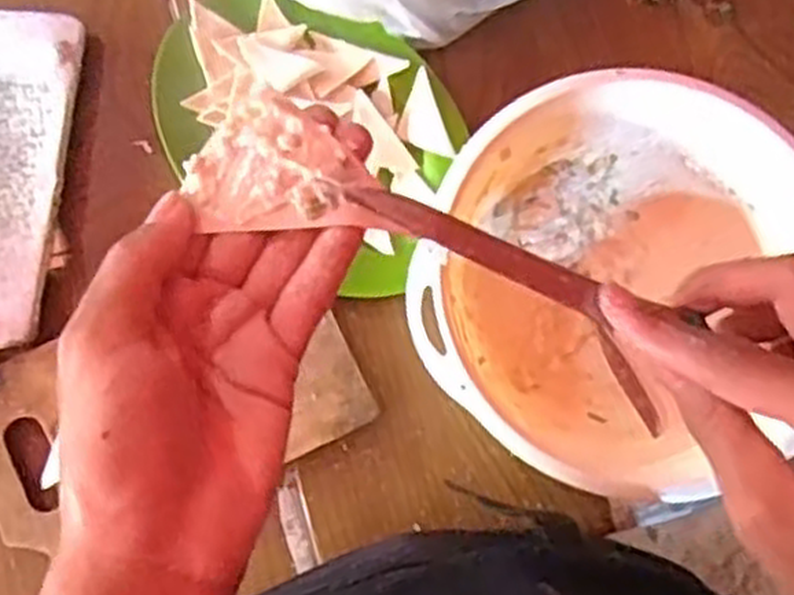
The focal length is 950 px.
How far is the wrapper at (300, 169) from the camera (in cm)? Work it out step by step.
Endpoints: (181, 186), (382, 186)
Physical span ≈ 6.7 cm
Span in pixels = 382 − 181 = 201 px
Distance from the camera = focal length × physical span ÷ span in pixels = 950 × 6.7 ÷ 201 = 31.7 cm
